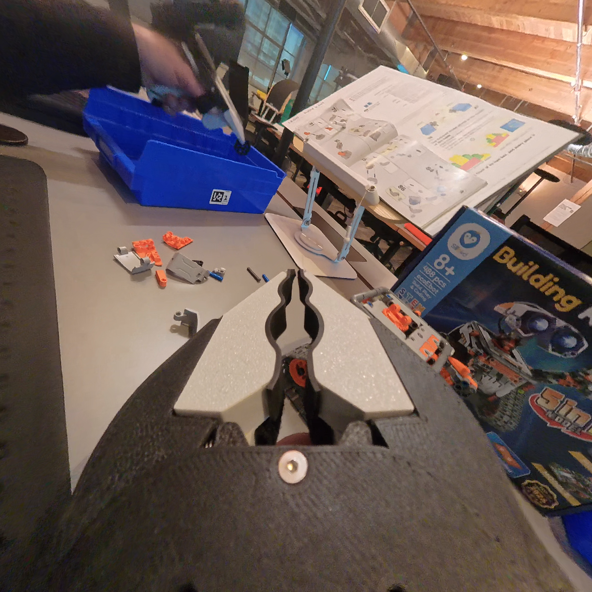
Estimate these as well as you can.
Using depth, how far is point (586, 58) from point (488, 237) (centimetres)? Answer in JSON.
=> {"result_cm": 591.6}
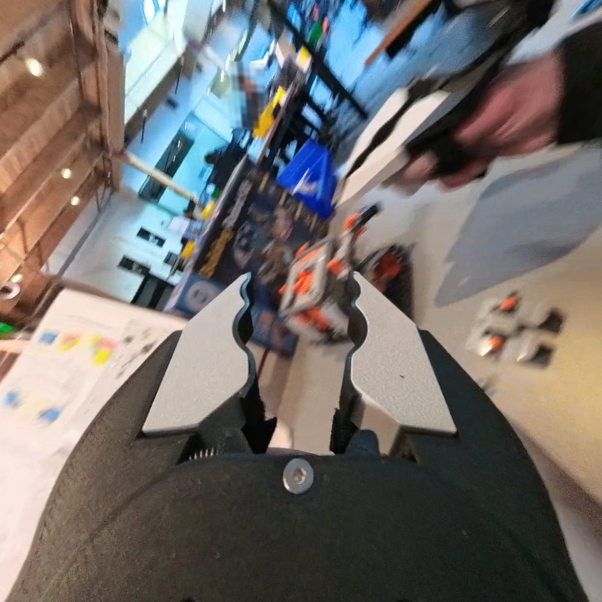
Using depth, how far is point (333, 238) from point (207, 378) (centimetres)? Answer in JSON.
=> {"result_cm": 26.1}
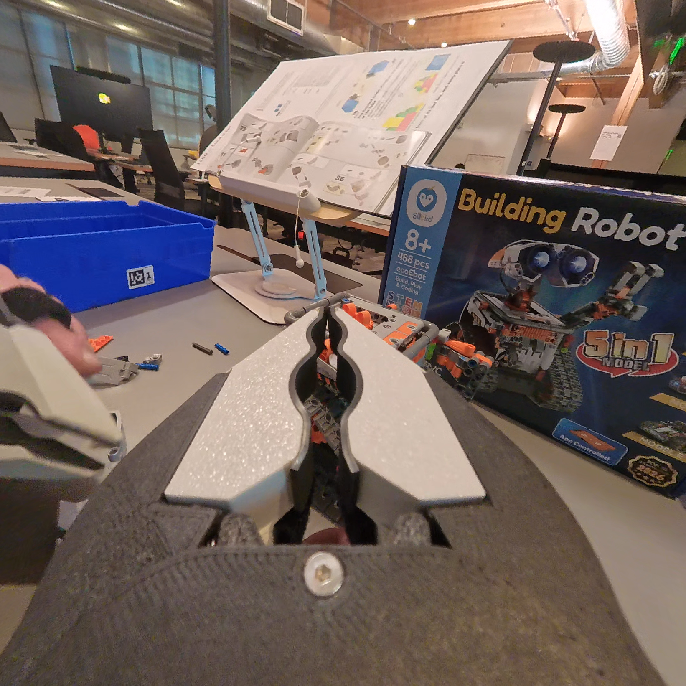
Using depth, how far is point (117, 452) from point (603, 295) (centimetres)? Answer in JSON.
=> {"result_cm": 39.5}
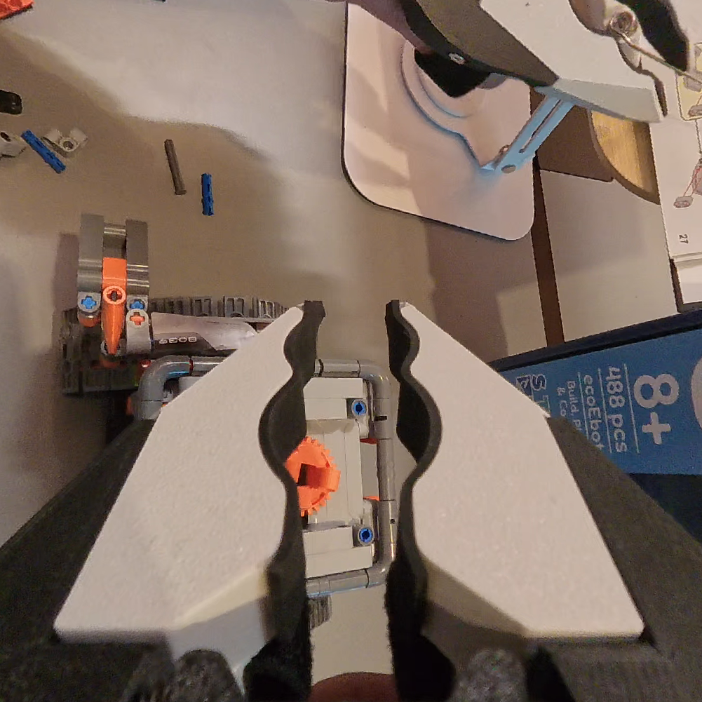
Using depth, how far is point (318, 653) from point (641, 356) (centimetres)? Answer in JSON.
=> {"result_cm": 23.1}
